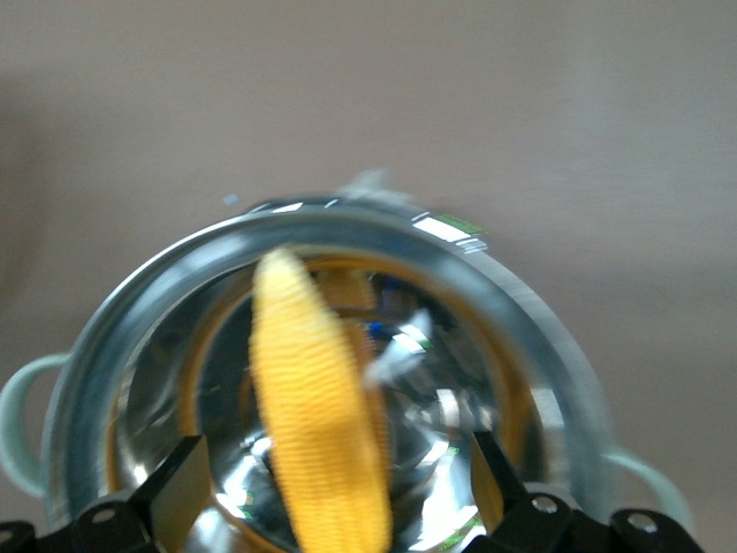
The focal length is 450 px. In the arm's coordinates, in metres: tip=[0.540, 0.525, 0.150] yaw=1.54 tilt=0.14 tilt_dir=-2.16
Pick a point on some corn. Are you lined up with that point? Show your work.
Corn: at (317, 415)
Spot straight below the gripper: (352, 416)
Error right in the image ≈ -0.014 m
Error up in the image ≈ 0.002 m
Image right, in the arm's axes = (cos(yaw), sin(yaw)) = (cos(1.54), sin(1.54)) = (0.031, 1.000)
Image up, in the arm's axes = (-sin(yaw), cos(yaw)) = (-1.000, 0.031)
Move = error right · image right + error up · image up = -0.014 · (0.031, 1.000) + 0.002 · (-1.000, 0.031) = (-0.002, -0.014) m
Goal = tip + move = (0.540, 0.525) + (-0.002, -0.014) = (0.538, 0.511) m
Length of the move = √((-0.002)² + (-0.014)²) = 0.014 m
Lined up (within 0.02 m)? 0.014 < 0.02, so yes
